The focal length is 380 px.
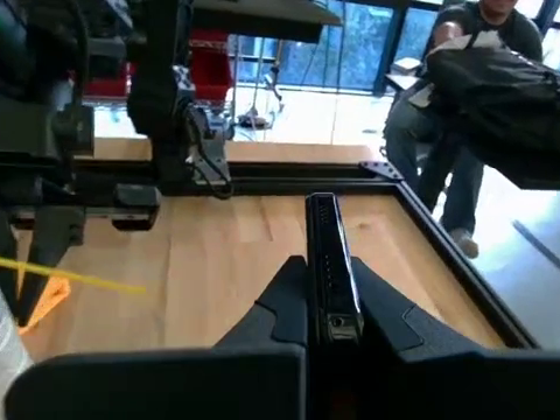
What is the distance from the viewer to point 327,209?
4.33 inches

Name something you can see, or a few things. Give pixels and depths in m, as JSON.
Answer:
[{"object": "person", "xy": [524, 39], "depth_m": 1.255}]

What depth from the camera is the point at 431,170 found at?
3.991 feet

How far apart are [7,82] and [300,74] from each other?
10.953 feet

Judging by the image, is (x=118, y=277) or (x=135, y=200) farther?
(x=118, y=277)

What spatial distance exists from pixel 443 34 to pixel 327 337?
1.514 m

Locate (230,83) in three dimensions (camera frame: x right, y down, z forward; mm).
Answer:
(-303, -781, 2352)

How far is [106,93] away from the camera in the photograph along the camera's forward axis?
2217 mm

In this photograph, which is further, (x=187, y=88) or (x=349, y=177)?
(x=349, y=177)

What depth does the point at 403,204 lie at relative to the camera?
62.5 cm

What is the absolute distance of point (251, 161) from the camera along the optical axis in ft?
2.112

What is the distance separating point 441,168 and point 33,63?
1.149 m

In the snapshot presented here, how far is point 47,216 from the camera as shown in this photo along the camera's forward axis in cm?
26.8

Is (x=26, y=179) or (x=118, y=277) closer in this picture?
(x=26, y=179)

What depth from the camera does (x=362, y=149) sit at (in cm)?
76.8

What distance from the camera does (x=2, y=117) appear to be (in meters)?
0.233

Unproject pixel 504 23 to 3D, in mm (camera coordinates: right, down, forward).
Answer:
(790, -655, 1293)

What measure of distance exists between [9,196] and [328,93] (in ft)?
11.549
